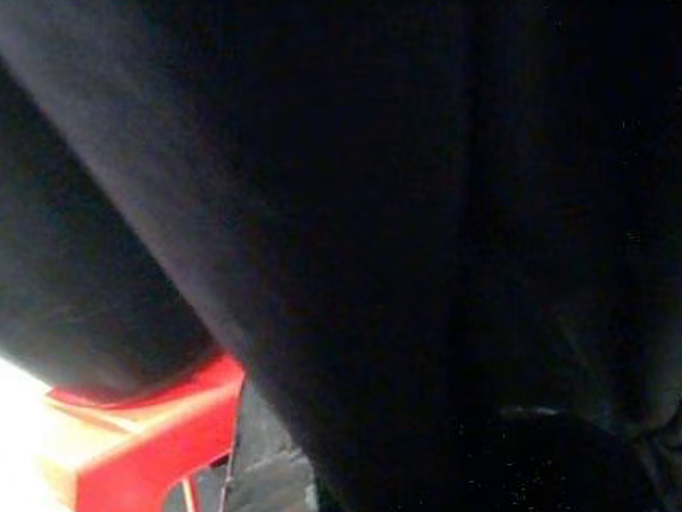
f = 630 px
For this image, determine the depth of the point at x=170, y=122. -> 2.7 in.
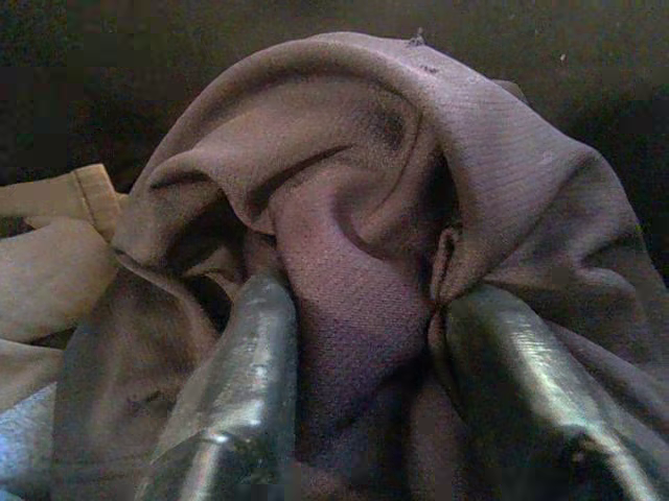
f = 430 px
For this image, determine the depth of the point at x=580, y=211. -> 3.7 in.
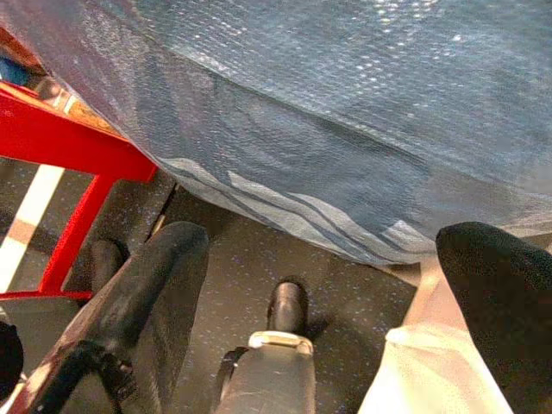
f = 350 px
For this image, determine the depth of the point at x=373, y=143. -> 5.9 in.
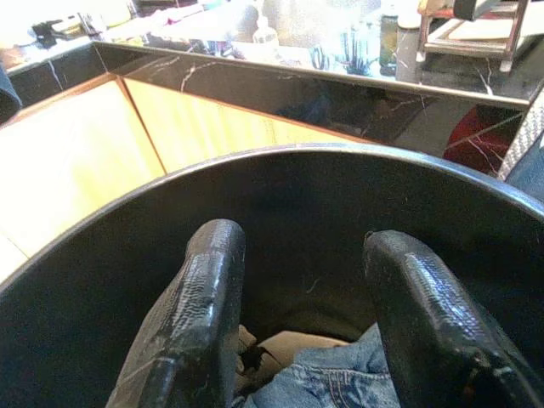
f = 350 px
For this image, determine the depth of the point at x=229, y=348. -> 2.6 in.
